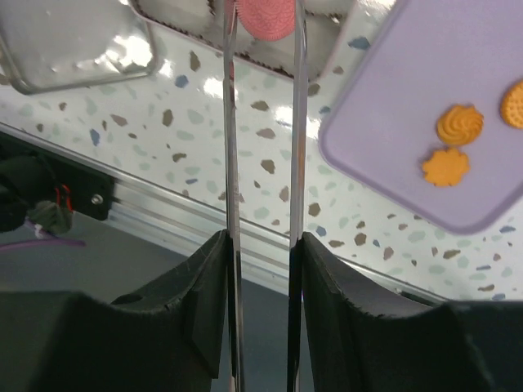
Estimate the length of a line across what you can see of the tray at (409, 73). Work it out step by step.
Actual size ~ 16.9 cm
Opposite edges: (326, 117), (500, 117)
Apparent size = 500 - 326 = 174 px
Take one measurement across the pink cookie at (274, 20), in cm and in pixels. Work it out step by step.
Actual size ~ 3.2 cm
Opposite edges: (240, 20), (294, 20)
Apparent size = 294 - 240 = 54 px
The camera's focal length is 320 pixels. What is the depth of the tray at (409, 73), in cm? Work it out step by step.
Depth = focal length * actual size / apparent size = 320 * 16.9 / 174 = 31.1 cm
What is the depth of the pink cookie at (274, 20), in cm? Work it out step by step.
Depth = focal length * actual size / apparent size = 320 * 3.2 / 54 = 19.0 cm
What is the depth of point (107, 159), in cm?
40.6
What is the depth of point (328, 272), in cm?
9.5
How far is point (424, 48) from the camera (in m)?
0.296
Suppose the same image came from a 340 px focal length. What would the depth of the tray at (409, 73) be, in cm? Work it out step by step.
Depth = focal length * actual size / apparent size = 340 * 16.9 / 174 = 33.0 cm
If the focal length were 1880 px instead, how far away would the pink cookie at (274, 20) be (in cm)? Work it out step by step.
Depth = focal length * actual size / apparent size = 1880 * 3.2 / 54 = 111.4 cm
